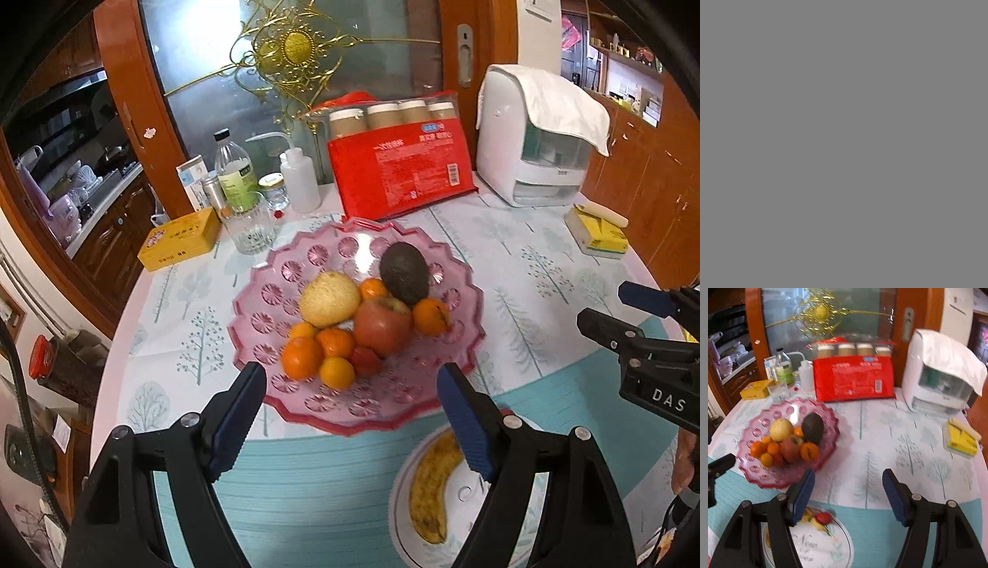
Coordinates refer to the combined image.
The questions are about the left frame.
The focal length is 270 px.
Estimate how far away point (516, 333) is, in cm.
30.1
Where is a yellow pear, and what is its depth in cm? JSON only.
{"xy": [329, 298], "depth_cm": 29.0}
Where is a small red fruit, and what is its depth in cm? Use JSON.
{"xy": [365, 361], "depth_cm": 27.0}
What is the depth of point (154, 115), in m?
0.366
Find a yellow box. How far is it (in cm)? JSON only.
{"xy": [179, 239], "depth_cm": 44.4}
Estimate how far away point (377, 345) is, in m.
0.277
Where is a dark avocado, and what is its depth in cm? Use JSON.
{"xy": [404, 274], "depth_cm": 29.4}
